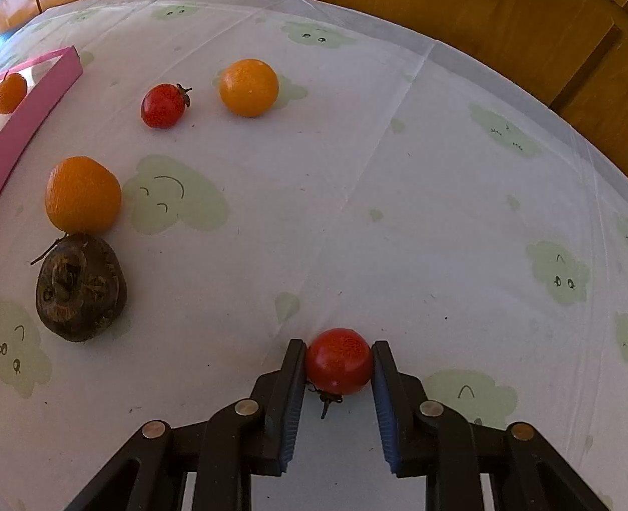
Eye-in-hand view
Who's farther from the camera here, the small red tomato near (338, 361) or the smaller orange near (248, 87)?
smaller orange
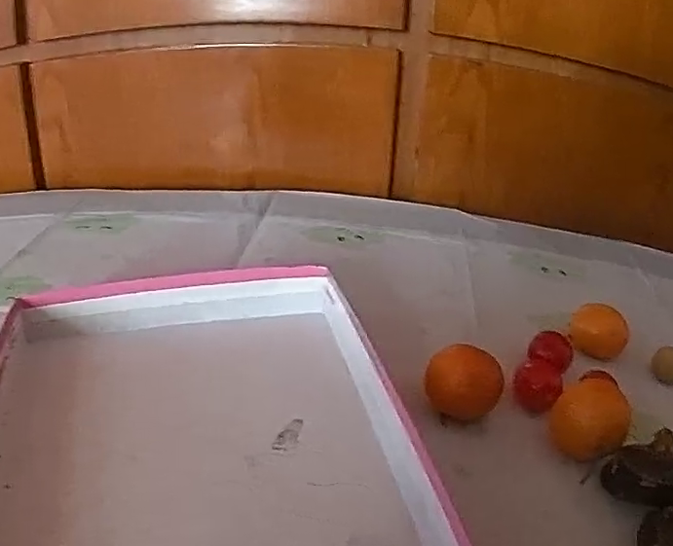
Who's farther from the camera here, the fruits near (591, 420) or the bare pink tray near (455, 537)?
fruits
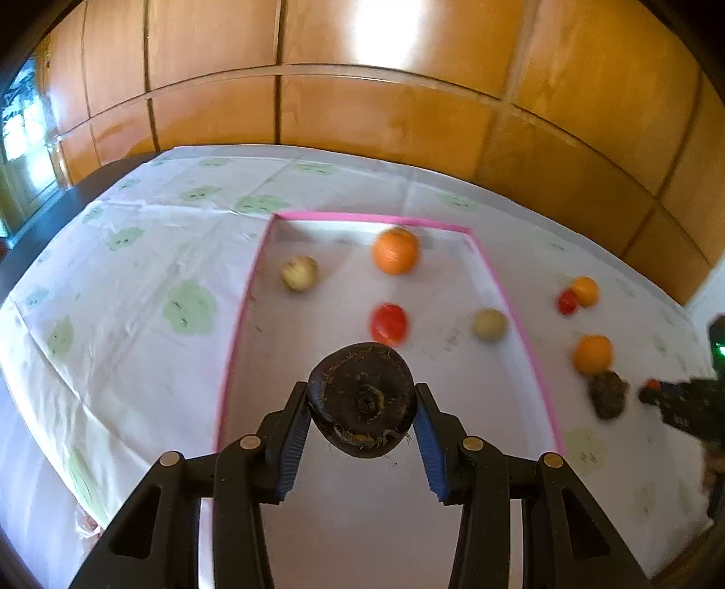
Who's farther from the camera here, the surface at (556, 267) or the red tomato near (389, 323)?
surface at (556, 267)
